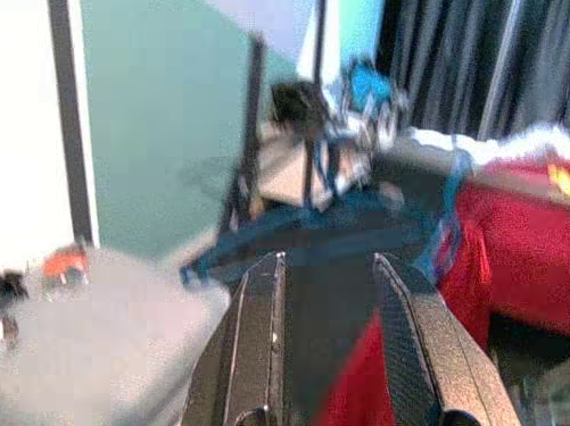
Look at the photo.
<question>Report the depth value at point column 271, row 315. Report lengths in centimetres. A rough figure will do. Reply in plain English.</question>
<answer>Point column 271, row 315 lies at roughly 8 centimetres from the camera.</answer>
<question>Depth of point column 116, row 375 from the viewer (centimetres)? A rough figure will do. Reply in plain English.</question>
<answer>Point column 116, row 375 lies at roughly 89 centimetres from the camera.</answer>
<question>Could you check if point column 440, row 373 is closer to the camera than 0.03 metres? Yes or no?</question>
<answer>No.</answer>
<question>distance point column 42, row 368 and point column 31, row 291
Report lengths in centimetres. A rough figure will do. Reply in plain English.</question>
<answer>Straight-line distance, point column 42, row 368 to point column 31, row 291: 26 centimetres.</answer>
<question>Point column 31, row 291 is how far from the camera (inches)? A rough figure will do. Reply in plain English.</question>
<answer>The distance from the camera to point column 31, row 291 is 43 inches.</answer>
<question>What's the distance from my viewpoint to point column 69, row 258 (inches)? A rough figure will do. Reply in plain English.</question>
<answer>The z-distance from the camera to point column 69, row 258 is 49 inches.</answer>
